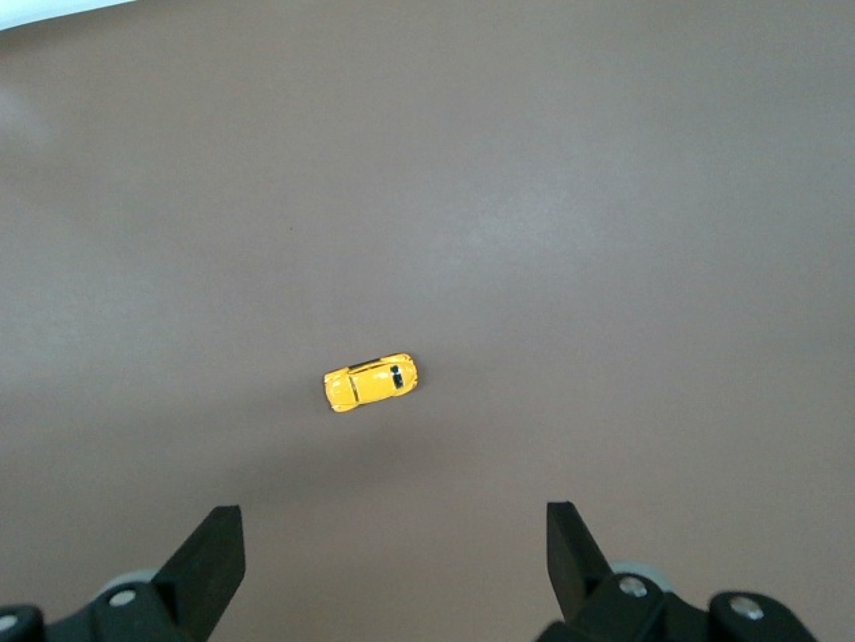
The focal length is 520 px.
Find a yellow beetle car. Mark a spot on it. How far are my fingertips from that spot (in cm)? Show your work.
Where the fingertips would meet: pixel (396, 511), depth ~ 16.4 cm
Yellow beetle car: pixel (373, 384), depth ~ 55.9 cm
Forward = object depth - fingertip depth = 55.9 - 16.4 = 39.5 cm
Right of the fingertips ~ -5.1 cm
Down from the fingertips ~ 0.7 cm
Total distance = sqrt(forward**2 + right**2 + down**2) = sqrt(39.5**2 + (-5.1)**2 + 0.7**2) = 39.8 cm
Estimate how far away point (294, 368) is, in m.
0.607
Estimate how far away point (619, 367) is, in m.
0.596
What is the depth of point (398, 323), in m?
0.600
